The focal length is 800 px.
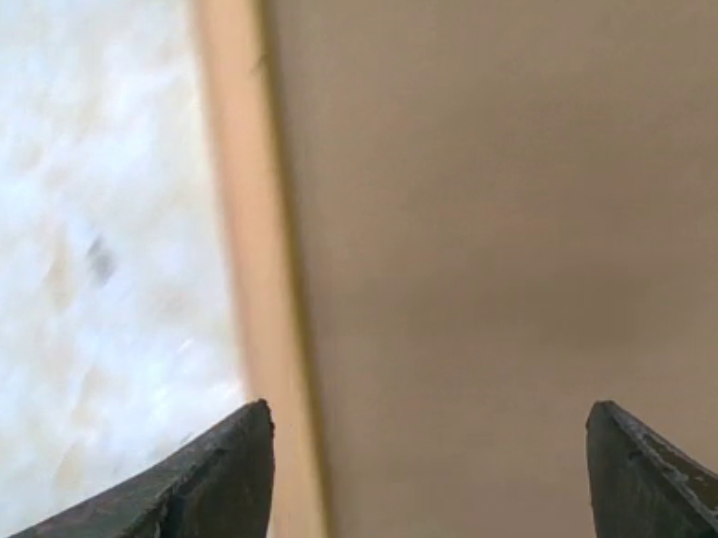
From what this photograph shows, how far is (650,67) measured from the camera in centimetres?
20.3

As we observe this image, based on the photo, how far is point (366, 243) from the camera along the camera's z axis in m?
0.217

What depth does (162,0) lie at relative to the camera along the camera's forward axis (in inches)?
8.62

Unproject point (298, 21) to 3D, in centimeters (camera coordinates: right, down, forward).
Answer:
(-1.5, -6.3, 20.8)

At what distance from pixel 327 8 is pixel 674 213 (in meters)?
0.107

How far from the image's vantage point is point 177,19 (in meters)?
0.219

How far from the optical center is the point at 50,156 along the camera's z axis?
22.9cm

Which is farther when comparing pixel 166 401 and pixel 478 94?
pixel 166 401

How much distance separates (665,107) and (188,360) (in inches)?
5.94

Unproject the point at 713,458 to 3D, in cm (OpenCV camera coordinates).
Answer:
(10.6, 5.6, 22.3)

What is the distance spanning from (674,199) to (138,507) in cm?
16.6

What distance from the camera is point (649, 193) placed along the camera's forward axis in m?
0.210

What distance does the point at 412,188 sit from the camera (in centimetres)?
21.4

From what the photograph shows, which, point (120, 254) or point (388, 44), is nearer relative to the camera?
point (388, 44)

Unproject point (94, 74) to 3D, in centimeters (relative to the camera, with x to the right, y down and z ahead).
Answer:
(-7.0, -5.2, 22.4)

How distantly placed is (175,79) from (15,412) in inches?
4.24

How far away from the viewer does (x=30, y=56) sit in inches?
8.84

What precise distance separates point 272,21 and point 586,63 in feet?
0.266

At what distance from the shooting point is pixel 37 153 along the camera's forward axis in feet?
0.751

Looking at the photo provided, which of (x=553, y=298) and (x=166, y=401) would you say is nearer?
(x=553, y=298)

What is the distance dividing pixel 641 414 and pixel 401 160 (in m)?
0.100
